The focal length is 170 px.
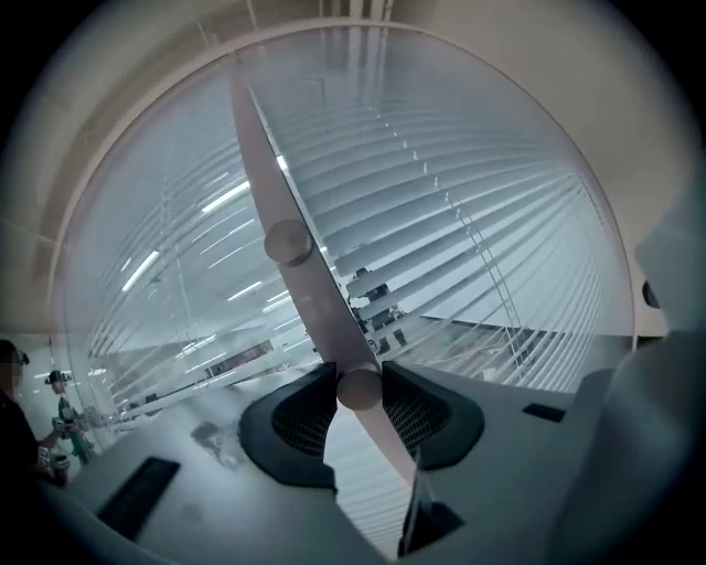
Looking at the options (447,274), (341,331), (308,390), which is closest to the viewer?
(308,390)

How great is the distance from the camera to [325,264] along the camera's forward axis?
0.115 m

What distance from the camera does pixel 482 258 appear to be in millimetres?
153

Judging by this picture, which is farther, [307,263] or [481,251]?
[481,251]

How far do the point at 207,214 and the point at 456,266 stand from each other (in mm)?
271

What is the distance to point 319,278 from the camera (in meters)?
0.112

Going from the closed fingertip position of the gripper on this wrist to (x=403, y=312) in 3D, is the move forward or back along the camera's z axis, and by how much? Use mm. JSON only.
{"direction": "forward", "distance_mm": 31}

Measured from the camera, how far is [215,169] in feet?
0.463

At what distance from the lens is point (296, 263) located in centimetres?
10.7

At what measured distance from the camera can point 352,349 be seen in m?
0.106

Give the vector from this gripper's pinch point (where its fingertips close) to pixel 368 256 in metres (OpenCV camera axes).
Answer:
(0.004, -0.075, 0.032)

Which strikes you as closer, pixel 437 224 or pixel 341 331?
pixel 341 331

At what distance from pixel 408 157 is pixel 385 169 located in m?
0.039

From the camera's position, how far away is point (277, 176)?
0.123 m

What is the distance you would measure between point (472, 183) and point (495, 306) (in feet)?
0.491

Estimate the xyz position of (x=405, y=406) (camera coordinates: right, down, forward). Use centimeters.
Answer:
(2.6, 6.4, 7.2)

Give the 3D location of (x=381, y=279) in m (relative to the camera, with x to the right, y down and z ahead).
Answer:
(0.022, -0.002, 0.140)

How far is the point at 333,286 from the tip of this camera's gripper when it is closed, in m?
0.055

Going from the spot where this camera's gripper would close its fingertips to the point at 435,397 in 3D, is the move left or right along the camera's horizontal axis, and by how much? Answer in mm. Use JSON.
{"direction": "right", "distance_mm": 22}

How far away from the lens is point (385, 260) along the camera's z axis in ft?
0.469

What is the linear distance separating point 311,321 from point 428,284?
10.5 cm

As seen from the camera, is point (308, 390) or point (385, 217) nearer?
point (308, 390)

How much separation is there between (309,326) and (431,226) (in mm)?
143

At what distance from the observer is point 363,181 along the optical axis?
150 millimetres

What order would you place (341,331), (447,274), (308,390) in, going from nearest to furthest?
(308,390) → (341,331) → (447,274)

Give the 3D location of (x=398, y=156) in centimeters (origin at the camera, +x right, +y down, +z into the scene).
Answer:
(5.0, -14.3, 16.0)

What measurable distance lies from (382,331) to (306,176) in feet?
0.541
